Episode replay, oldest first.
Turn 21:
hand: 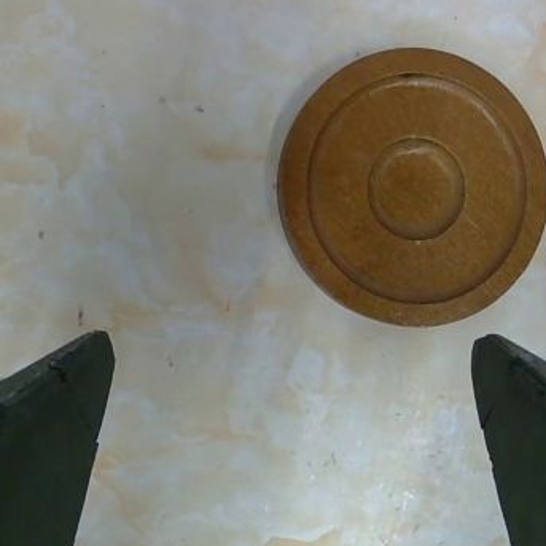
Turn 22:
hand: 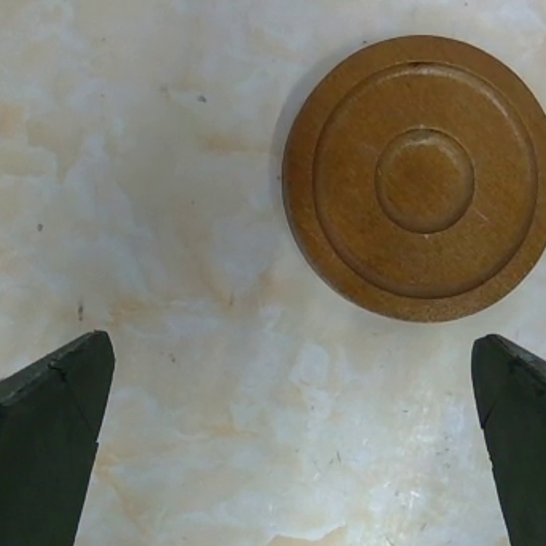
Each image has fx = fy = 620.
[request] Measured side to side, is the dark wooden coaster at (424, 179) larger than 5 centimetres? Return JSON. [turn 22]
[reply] {"estimate": true}
